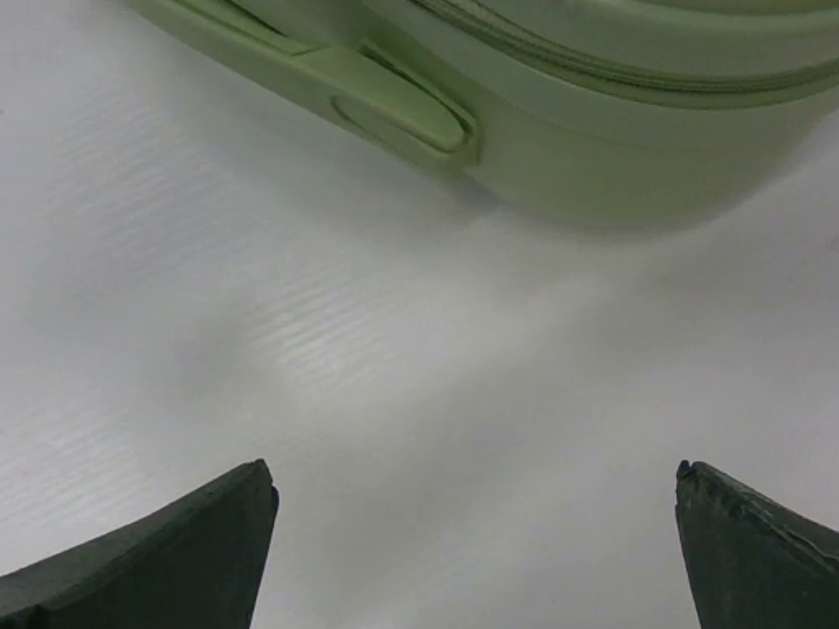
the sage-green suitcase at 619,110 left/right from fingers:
Right by 4 centimeters
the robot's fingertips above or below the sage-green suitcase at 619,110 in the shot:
Below
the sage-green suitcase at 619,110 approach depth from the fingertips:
8 centimeters
